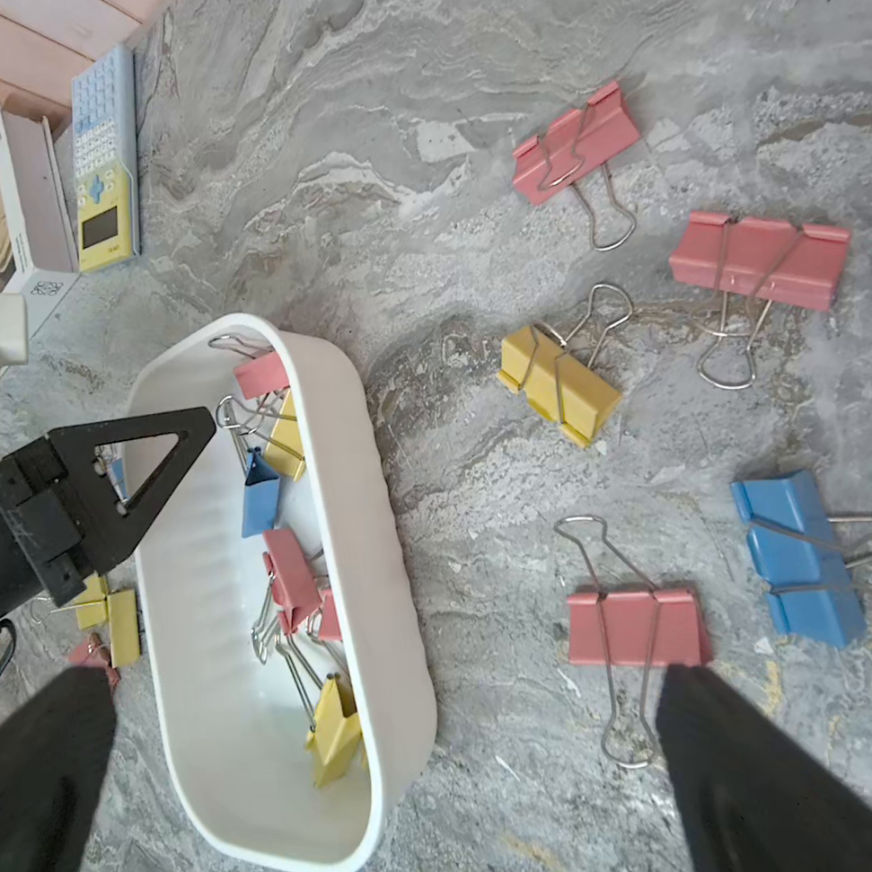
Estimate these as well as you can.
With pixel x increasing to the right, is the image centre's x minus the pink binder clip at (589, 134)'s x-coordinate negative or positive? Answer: negative
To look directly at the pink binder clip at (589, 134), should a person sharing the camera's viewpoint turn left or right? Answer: right
